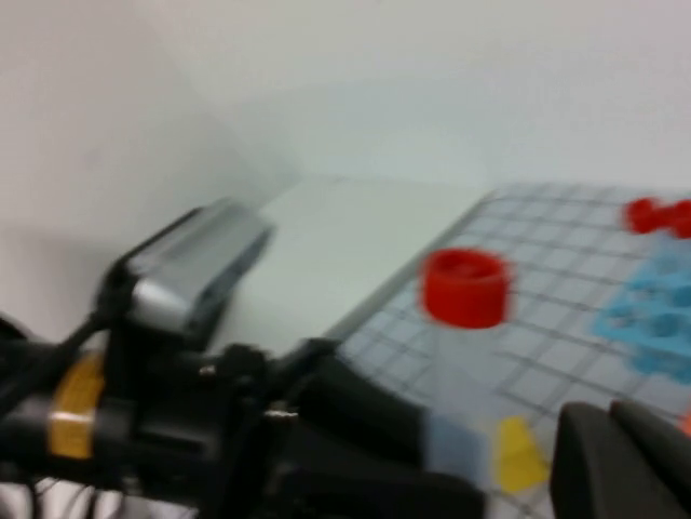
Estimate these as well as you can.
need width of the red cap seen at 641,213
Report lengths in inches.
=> 1.1 inches
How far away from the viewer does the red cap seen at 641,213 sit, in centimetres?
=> 51.1 centimetres
